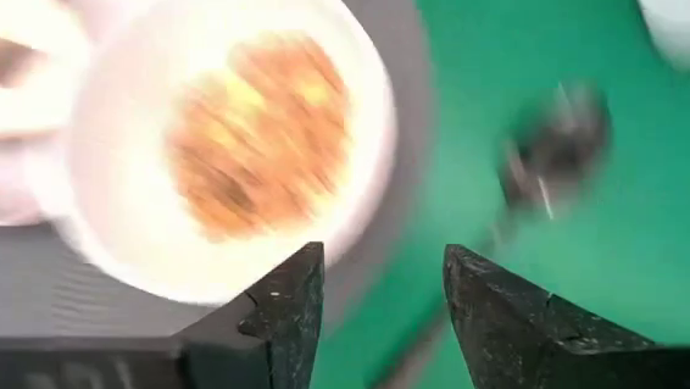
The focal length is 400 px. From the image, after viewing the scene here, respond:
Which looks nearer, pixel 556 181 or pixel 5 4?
pixel 556 181

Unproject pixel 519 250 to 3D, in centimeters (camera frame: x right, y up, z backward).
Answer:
(9.8, -3.1, -21.8)

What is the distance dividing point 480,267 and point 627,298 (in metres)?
0.177

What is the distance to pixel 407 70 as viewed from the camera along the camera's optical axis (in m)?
0.237

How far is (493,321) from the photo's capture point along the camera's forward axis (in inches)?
2.99

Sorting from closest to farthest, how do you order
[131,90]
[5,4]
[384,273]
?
[131,90]
[384,273]
[5,4]

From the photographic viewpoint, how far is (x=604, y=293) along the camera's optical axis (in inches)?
8.27

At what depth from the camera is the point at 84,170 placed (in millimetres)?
167

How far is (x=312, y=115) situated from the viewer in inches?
8.10

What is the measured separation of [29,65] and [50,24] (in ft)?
0.099

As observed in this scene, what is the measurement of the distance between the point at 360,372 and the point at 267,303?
6.78 inches

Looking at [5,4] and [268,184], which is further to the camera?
[5,4]

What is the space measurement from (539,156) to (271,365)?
8.26 inches

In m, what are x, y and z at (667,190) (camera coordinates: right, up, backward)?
(0.180, 0.002, -0.213)

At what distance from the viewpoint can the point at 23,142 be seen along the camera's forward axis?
0.256m

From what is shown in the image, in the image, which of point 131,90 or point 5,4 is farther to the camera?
point 5,4

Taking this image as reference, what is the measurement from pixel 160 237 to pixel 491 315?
146 mm

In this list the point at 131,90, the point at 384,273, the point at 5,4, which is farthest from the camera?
the point at 5,4

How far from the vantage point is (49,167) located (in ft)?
0.820

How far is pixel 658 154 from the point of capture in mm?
216

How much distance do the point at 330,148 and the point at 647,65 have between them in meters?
0.192

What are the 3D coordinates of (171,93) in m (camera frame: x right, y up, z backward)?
(-0.091, 0.053, -0.207)

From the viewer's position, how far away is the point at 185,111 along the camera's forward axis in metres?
0.211
